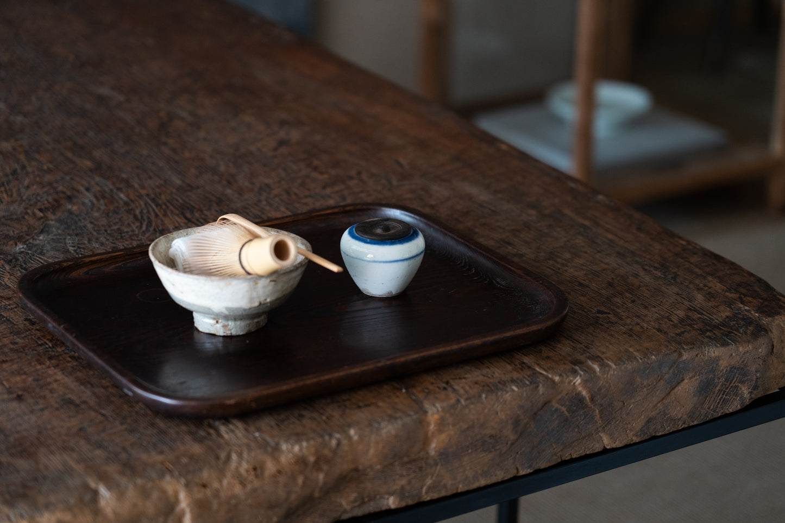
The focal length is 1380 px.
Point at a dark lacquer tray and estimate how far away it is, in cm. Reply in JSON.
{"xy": [294, 330], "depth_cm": 106.1}
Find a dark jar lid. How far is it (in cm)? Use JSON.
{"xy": [382, 229], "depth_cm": 109.1}
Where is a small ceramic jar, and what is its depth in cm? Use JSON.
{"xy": [382, 255], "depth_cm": 106.9}
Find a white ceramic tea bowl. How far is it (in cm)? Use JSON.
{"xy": [225, 292], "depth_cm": 101.0}
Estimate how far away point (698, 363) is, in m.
1.067
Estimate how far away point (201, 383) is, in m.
0.992
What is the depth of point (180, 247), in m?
1.050
